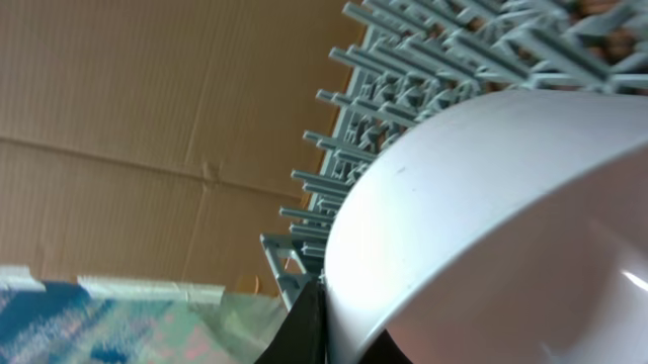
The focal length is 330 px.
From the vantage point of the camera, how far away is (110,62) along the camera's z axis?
17.26 inches

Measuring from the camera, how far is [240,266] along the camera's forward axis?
609 mm

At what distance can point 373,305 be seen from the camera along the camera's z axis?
64 mm

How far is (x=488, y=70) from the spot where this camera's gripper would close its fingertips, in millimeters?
257

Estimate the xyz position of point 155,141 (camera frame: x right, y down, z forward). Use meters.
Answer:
(-0.257, -0.063, 0.489)

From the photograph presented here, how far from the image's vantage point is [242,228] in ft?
1.92

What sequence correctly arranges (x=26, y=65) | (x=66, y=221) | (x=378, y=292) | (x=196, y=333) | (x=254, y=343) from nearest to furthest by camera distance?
1. (x=378, y=292)
2. (x=26, y=65)
3. (x=66, y=221)
4. (x=196, y=333)
5. (x=254, y=343)

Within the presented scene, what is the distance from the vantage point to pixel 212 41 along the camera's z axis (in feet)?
1.55

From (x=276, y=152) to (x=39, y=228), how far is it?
1.188 ft

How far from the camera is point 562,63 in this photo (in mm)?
186

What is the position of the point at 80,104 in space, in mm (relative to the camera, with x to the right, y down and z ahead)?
(-335, -107, 442)

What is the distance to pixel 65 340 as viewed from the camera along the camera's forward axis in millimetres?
550

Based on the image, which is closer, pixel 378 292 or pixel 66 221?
pixel 378 292

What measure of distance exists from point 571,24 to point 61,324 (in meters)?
0.77

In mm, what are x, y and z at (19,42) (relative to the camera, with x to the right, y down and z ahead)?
(-377, -172, 400)

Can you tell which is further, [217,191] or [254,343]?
[254,343]

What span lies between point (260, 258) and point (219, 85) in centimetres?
31.6

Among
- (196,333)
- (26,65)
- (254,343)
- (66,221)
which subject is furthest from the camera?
(254,343)

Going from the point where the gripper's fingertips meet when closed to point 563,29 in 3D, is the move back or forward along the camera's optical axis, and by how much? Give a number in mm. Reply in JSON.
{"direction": "forward", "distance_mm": 128}

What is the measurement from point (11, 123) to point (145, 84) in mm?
169

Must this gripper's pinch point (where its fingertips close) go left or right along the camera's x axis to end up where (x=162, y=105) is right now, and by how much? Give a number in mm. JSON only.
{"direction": "left", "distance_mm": 239}

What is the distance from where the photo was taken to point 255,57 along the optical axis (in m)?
0.50

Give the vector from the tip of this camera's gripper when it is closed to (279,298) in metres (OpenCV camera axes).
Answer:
(-0.097, 0.207, 0.586)

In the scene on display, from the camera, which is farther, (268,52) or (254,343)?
(254,343)

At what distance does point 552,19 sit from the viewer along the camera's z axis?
23.3 centimetres

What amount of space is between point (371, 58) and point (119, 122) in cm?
36.2

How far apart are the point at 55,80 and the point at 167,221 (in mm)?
245
